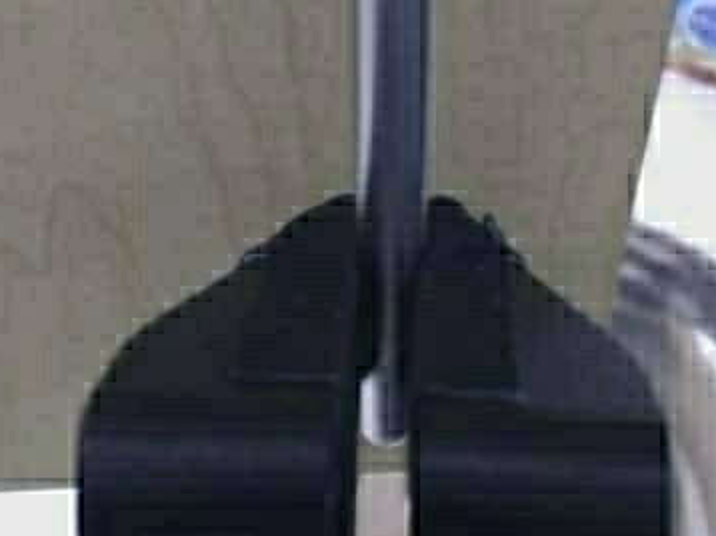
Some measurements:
the point at (643, 277) camera range:
24 inches
the point at (663, 133) camera range:
28 inches
the point at (679, 135) camera range:
28 inches
